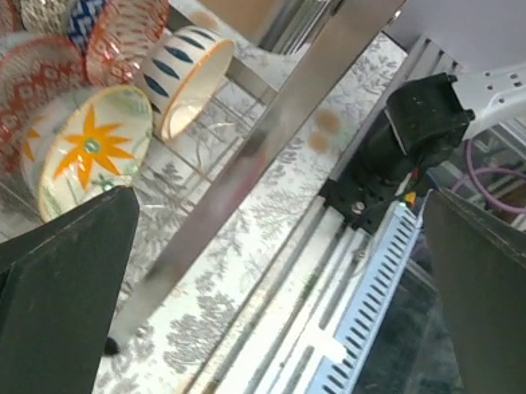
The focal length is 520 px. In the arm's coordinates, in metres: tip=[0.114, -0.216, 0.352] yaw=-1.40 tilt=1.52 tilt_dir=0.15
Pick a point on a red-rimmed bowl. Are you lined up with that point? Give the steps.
Red-rimmed bowl: at (11, 75)
Spot straight below the gripper: (84, 389)
Offset right in the picture ≈ -0.109 m
Offset up in the picture ≈ 0.172 m
Picture right, in the arm's axes = (cos(yaw), sin(yaw)) = (cos(-1.40), sin(-1.40)) = (0.170, -0.985)
Picture up, in the arm's axes = (-sin(yaw), cos(yaw)) = (0.985, 0.170)
Move = offset right × picture right + offset up × picture up = -0.109 × (0.170, -0.985) + 0.172 × (0.985, 0.170) = (0.151, 0.137) m
Goal = tip + move = (0.114, -0.216) + (0.151, 0.137) = (0.265, -0.079) m
Distance to move = √(0.151² + 0.137²) = 0.204 m
Lined up (within 0.02 m)? 0.204 ≥ 0.02, so no
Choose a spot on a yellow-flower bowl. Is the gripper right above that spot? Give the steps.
Yellow-flower bowl: at (86, 145)
Spot straight below the gripper: (84, 389)
Offset right in the picture ≈ -0.047 m
Offset up in the picture ≈ 0.177 m
Picture right, in the arm's axes = (cos(yaw), sin(yaw)) = (cos(-1.40), sin(-1.40)) = (0.170, -0.985)
Picture up, in the arm's axes = (-sin(yaw), cos(yaw)) = (0.985, 0.170)
Move = offset right × picture right + offset up × picture up = -0.047 × (0.170, -0.985) + 0.177 × (0.985, 0.170) = (0.166, 0.076) m
Goal = tip + move = (0.114, -0.216) + (0.166, 0.076) = (0.280, -0.140) m
Distance to move = √(0.166² + 0.076²) = 0.183 m
Lined up (within 0.02 m)? 0.183 ≥ 0.02, so no
